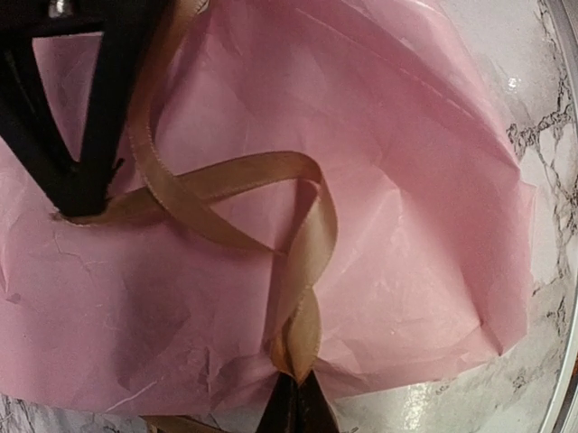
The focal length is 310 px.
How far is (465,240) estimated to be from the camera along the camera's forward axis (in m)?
0.102

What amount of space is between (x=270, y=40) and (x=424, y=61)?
2.40 inches

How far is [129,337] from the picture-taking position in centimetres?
10.7

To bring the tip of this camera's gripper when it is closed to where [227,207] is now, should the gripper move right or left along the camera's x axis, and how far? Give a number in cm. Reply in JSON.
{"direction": "left", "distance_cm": 2.5}

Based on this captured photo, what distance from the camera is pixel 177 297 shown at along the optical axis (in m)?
0.108

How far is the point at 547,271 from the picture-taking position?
0.320ft

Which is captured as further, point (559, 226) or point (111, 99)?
point (559, 226)

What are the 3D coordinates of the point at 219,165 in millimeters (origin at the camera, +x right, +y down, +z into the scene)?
(-27, -21, 107)

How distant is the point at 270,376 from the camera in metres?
0.104

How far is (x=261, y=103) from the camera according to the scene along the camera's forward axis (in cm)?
10.6

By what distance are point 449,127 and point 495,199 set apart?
1.29 inches

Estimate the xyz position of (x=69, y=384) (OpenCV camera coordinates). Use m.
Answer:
(-0.109, 0.078, 0.105)

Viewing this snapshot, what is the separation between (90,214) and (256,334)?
70 millimetres

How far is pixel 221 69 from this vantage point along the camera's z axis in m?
0.106

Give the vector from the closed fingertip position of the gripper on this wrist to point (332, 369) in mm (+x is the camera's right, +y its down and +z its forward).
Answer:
(13, 0, 7)

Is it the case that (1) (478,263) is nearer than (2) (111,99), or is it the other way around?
(2) (111,99)

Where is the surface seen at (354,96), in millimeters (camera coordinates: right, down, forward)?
(22, -47, 105)

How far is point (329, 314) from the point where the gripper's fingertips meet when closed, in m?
0.025

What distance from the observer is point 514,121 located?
0.105 meters

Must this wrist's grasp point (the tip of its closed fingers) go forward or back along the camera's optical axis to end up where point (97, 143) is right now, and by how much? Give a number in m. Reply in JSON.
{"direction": "back", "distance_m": 0.026}

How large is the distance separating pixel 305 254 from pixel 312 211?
0.015 m

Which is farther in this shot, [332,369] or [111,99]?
[332,369]

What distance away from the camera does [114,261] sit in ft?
0.358

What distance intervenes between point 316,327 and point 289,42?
0.349 feet

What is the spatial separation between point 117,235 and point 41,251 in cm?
5.1
